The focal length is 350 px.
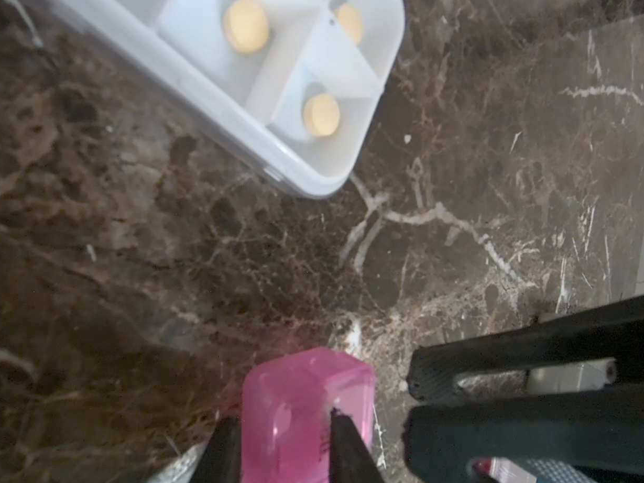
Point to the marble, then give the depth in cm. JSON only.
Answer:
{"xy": [56, 250], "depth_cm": 6.8}

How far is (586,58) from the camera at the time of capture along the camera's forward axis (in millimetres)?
280

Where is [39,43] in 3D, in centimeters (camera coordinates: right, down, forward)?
(-5.6, -3.6, 6.3)

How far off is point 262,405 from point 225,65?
0.264ft

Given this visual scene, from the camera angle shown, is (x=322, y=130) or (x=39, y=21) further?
(x=322, y=130)

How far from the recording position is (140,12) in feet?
0.23

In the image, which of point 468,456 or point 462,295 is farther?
point 462,295

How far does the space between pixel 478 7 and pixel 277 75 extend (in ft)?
0.45

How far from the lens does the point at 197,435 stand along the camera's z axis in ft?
0.31

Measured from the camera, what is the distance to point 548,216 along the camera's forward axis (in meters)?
0.26

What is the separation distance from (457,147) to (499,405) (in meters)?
0.12

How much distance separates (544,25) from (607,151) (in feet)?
0.57

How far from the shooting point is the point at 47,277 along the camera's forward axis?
6.8 centimetres

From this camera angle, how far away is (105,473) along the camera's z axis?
0.261 ft

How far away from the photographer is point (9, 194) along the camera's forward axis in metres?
0.06

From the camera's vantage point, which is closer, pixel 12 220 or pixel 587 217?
pixel 12 220

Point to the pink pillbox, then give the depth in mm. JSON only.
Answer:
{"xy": [306, 386], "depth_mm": 92}

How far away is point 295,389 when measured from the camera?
0.09 m

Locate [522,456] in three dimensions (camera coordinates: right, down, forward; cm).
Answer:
(4.3, 4.4, 8.3)
